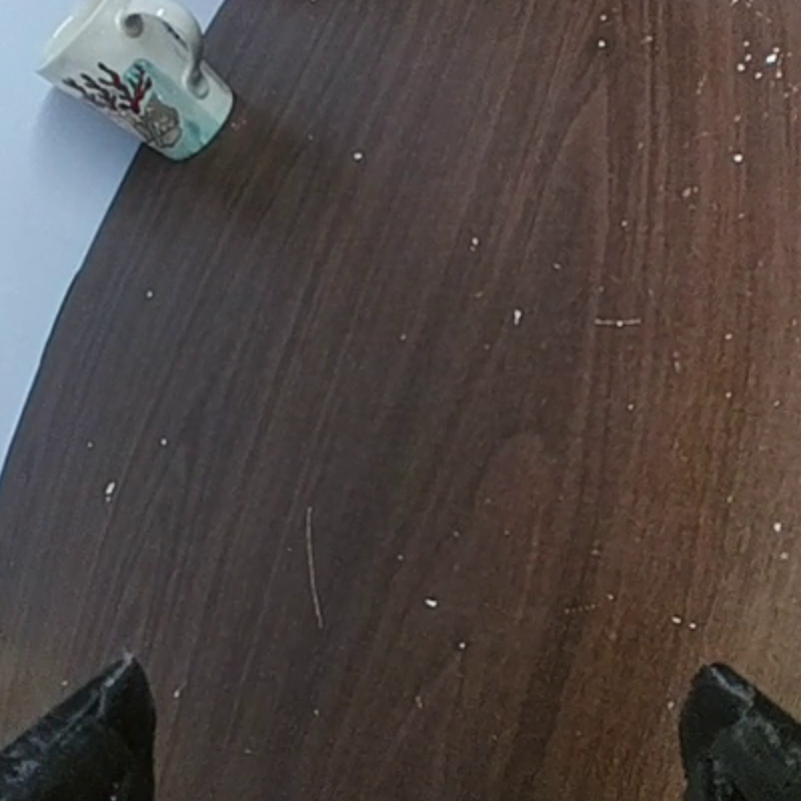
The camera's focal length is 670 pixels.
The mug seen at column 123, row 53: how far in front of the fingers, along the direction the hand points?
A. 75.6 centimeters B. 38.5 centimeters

B

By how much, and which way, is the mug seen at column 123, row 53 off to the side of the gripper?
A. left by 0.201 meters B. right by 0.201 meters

A

